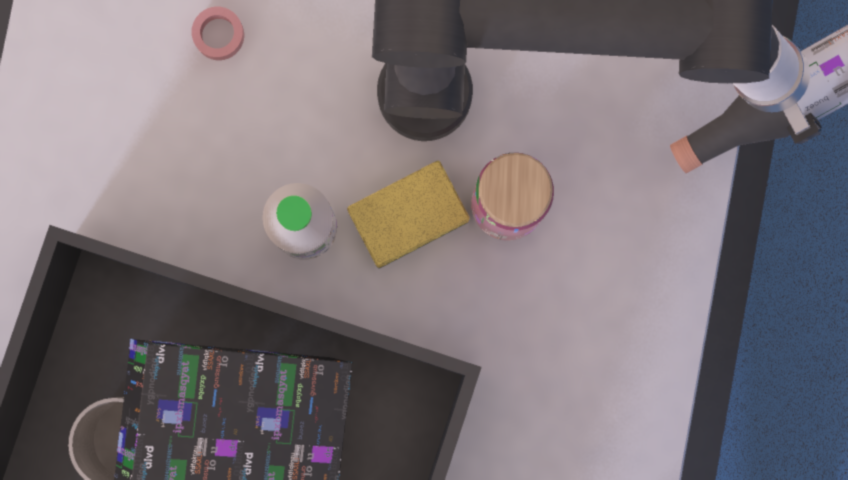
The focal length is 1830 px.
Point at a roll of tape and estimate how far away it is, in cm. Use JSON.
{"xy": [211, 16], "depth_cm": 172.4}
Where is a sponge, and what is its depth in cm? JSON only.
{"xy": [408, 214], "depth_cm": 169.9}
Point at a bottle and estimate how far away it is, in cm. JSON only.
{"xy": [772, 124], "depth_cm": 160.0}
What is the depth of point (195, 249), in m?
1.72
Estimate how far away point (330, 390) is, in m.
1.61
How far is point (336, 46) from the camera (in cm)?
173.9
